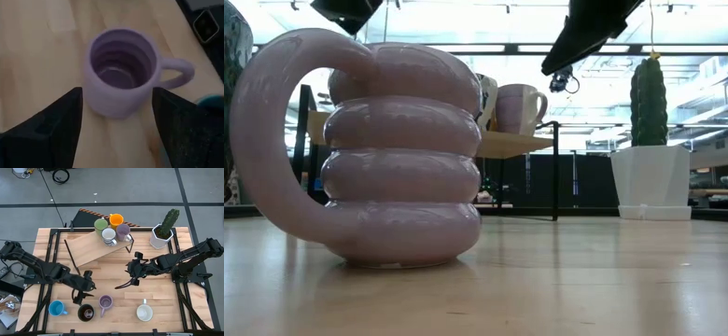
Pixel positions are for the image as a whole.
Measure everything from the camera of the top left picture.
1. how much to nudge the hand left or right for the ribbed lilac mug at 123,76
That's 0.8 inches to the right.
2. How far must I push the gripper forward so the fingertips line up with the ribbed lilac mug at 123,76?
Looks like 6.8 inches.
